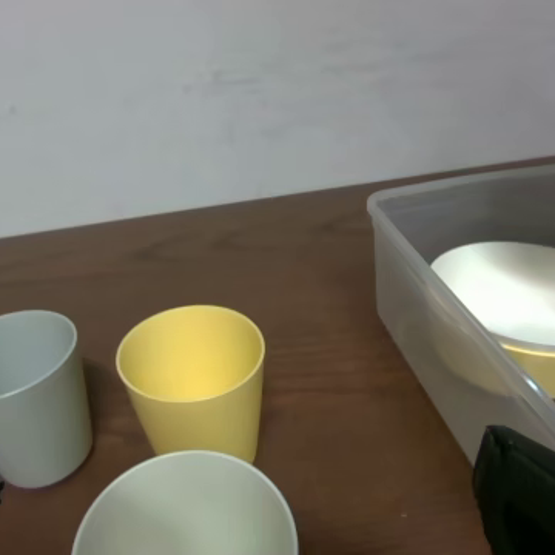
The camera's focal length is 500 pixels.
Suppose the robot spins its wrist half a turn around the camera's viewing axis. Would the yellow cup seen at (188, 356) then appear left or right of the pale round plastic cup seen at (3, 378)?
left
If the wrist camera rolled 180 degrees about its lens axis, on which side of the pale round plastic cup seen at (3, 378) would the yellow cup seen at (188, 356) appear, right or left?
left
